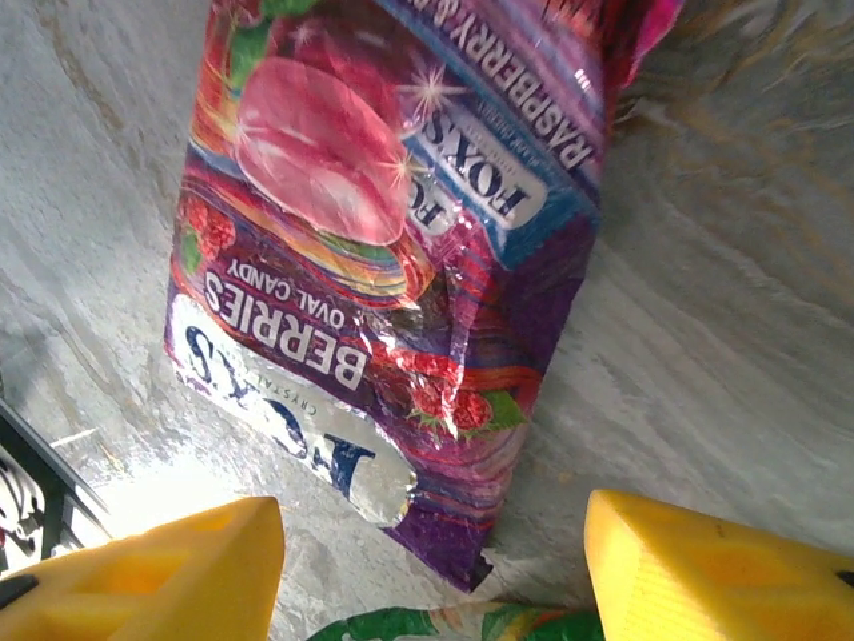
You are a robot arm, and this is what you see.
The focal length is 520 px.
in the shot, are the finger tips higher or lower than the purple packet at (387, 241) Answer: lower
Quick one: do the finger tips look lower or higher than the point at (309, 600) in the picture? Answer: higher
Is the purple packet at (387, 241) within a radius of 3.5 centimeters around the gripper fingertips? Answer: no
